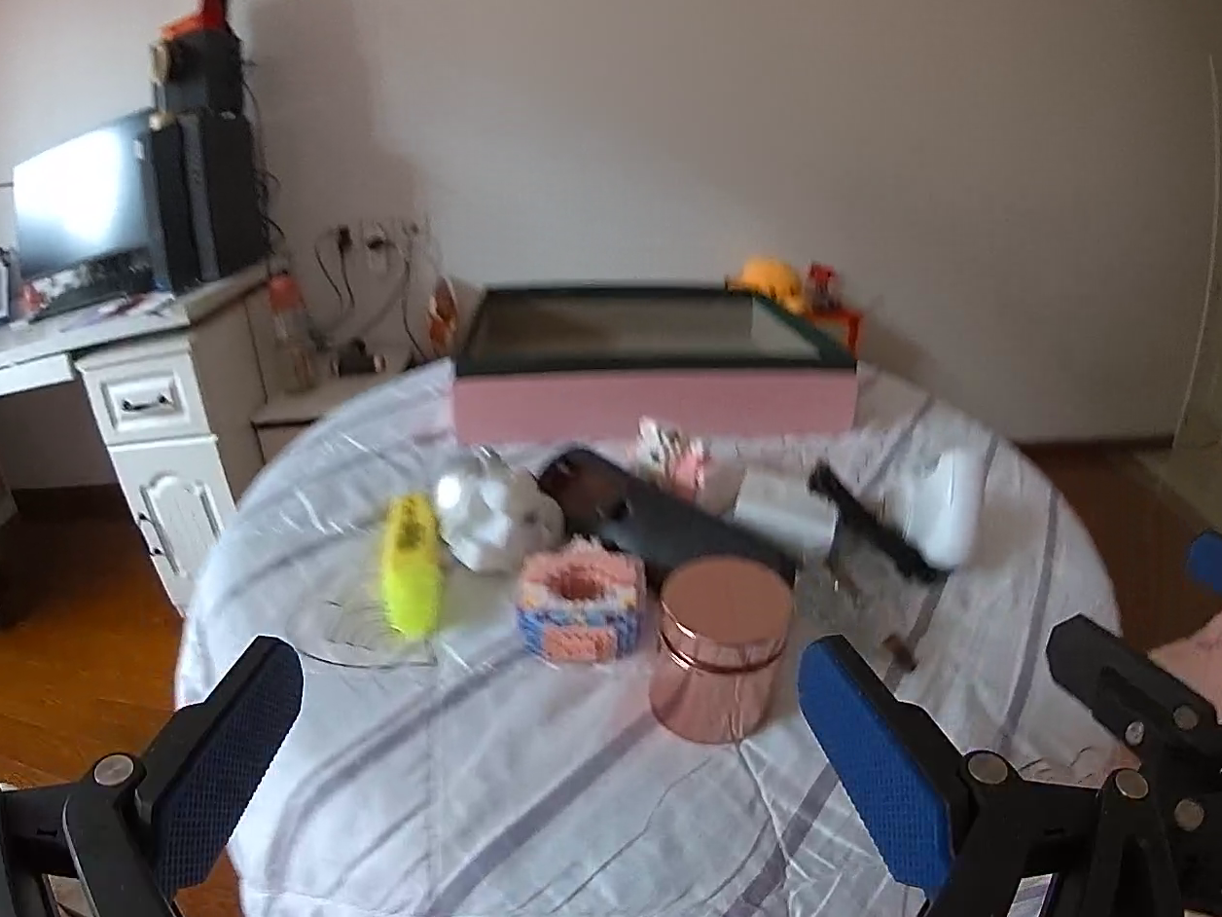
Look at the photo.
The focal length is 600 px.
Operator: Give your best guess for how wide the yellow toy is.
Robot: 3.1 centimetres
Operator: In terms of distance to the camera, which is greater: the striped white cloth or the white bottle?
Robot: The white bottle
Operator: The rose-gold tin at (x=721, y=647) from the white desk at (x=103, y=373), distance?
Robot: 119.6 centimetres
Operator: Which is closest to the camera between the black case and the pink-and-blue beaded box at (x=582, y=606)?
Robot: The pink-and-blue beaded box
